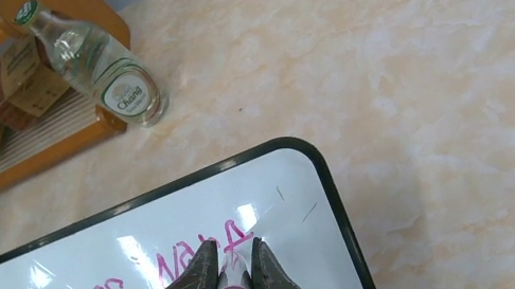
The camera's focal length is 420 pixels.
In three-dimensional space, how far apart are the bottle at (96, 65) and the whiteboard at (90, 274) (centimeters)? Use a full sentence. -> The distance separating the bottle at (96, 65) and the whiteboard at (90, 274) is roughly 23.6 cm.
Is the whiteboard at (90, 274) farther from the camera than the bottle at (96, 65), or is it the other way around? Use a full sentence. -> Depth comparison of the whiteboard at (90, 274) and the bottle at (96, 65): the farther is the bottle.
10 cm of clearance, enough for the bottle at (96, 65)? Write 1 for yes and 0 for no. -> 1
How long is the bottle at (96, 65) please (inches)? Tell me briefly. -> The length of the bottle at (96, 65) is about 6.5 in.
